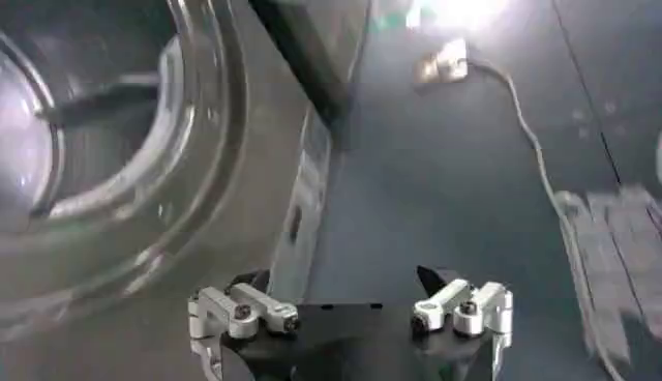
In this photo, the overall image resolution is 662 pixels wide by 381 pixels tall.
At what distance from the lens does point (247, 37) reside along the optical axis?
1.740ft
